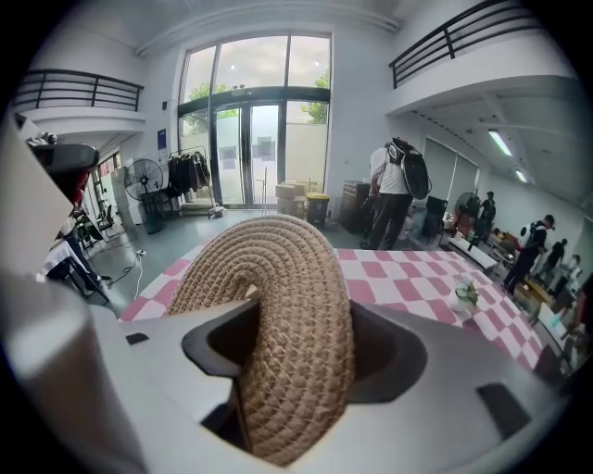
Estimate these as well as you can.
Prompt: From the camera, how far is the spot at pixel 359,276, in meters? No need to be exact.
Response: 0.36 m.

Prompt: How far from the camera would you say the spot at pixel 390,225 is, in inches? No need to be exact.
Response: 59 in.

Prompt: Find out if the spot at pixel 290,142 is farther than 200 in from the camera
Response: Nope.

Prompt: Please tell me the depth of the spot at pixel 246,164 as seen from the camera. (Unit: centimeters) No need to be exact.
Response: 280 cm.

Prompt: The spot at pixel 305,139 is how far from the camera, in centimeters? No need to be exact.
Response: 264 cm.

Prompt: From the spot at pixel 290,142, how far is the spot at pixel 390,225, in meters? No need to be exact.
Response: 2.54 m.

